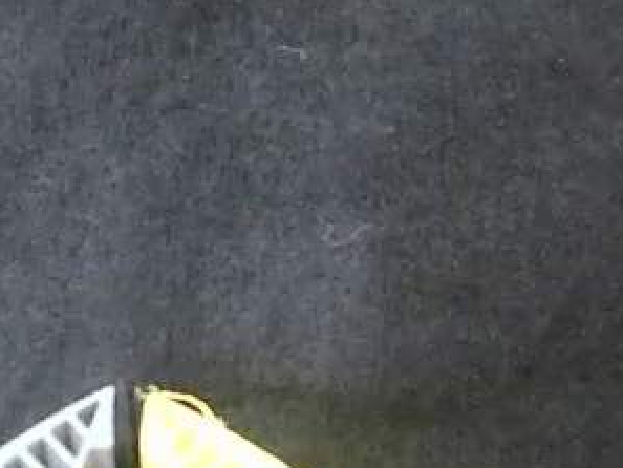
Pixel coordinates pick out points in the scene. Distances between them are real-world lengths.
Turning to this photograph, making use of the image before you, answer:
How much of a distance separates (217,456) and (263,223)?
43mm

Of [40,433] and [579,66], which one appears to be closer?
[40,433]

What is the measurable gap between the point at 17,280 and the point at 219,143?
0.121 feet

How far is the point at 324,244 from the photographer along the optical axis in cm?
14.4

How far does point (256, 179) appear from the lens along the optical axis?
14.4 cm

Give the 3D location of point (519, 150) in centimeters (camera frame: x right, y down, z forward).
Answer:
(3.1, -1.3, 14.9)

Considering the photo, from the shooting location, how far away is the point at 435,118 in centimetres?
14.9

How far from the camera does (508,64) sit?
0.151 metres

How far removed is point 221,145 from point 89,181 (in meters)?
0.021

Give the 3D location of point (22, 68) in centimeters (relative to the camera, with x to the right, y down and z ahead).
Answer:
(-4.5, -2.6, 14.4)

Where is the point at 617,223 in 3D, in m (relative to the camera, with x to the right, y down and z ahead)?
(0.045, -0.001, 0.149)

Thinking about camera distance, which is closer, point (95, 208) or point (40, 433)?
point (40, 433)

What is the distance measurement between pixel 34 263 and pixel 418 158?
60 millimetres

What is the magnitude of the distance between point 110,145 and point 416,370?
2.23 inches

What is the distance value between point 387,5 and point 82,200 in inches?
2.19

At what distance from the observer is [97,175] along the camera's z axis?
0.142 meters

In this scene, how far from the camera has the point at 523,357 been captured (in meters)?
0.144

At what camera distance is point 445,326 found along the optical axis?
0.144m

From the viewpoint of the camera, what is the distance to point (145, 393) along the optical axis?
0.454ft

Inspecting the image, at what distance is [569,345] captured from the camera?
0.145 metres
